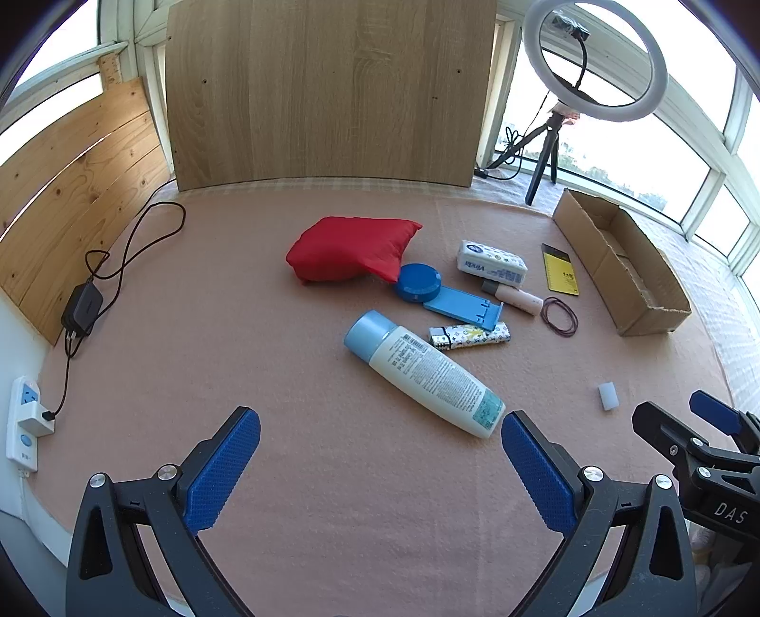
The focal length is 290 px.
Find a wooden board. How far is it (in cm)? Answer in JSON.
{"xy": [375, 88], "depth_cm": 36.2}
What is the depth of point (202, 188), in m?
0.450
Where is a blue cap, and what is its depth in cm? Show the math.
Location: (370, 331)
Edges: (353, 352), (383, 316)
Apparent size = sqrt((383 - 353)**2 + (352 - 316)**2) = 47 px
Real size ~ 4.3 cm
Depth = focal length * real size / apparent size = 290 * 4.3 / 47 = 26.5 cm
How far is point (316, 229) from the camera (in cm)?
32.6
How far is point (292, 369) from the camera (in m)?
0.254
